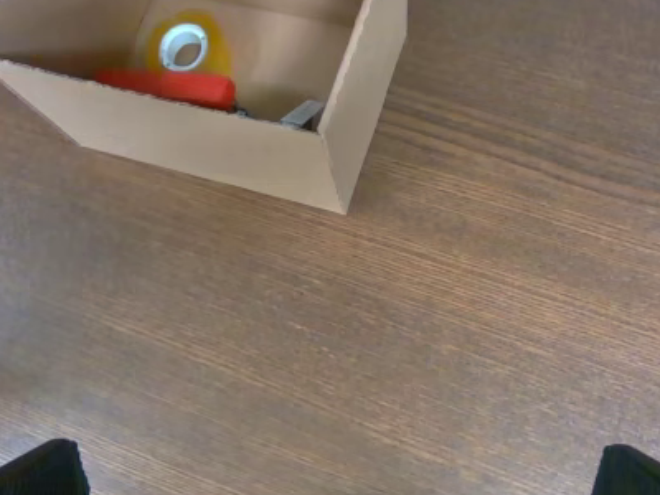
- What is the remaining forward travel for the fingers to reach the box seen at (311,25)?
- Approximately 33.0 cm
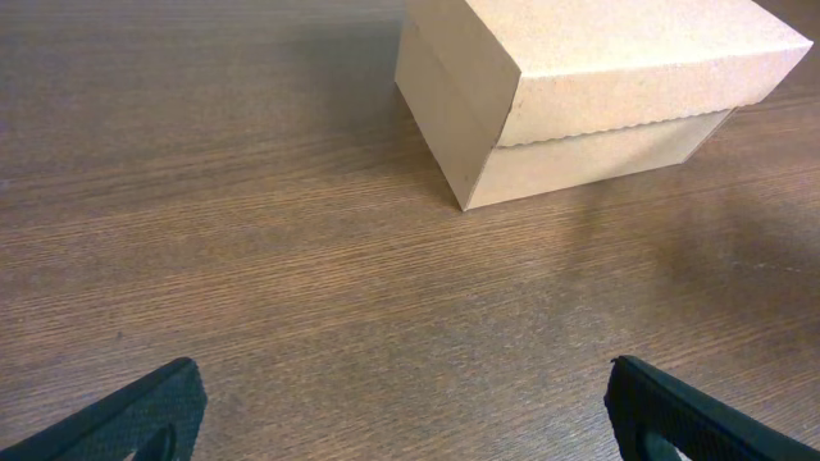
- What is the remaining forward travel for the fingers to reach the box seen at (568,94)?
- Approximately 13.1 cm
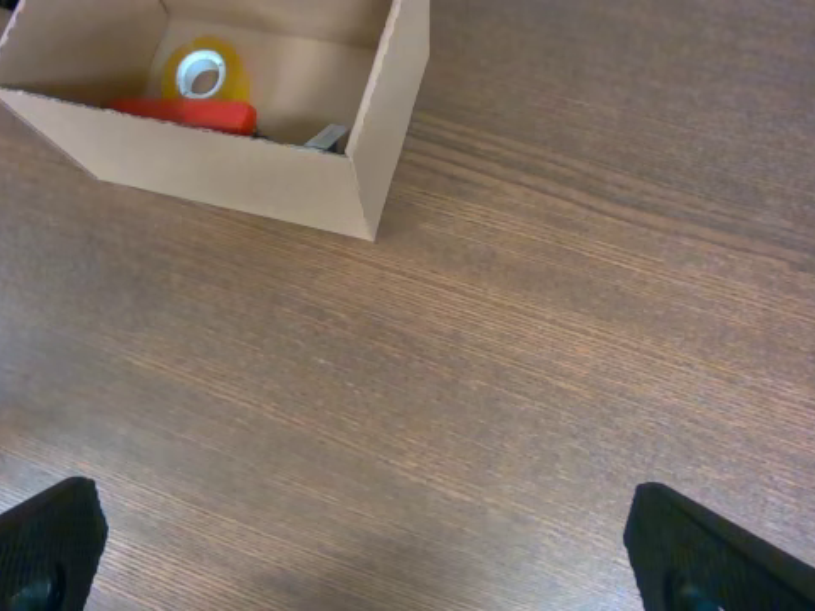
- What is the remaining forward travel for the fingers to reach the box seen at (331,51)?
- Approximately 33.0 cm
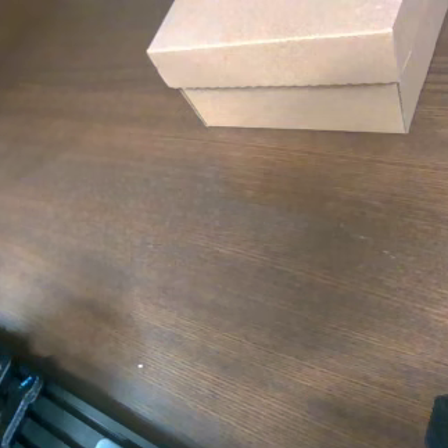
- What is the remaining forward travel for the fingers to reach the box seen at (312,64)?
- Approximately 26.3 cm
